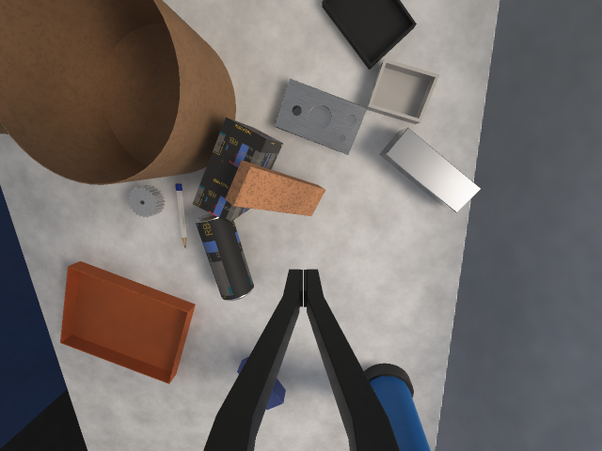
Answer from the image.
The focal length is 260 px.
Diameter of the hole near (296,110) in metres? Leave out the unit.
0.013
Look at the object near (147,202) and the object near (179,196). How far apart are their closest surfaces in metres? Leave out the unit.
0.024
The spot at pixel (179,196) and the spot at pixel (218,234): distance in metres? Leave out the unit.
0.099
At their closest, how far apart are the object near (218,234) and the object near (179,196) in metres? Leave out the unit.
0.036
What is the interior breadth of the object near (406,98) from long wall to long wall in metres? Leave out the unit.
0.049
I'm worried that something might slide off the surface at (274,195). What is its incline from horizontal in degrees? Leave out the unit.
56
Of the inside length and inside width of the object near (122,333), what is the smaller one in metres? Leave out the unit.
0.165
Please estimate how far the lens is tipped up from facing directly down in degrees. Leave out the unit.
16
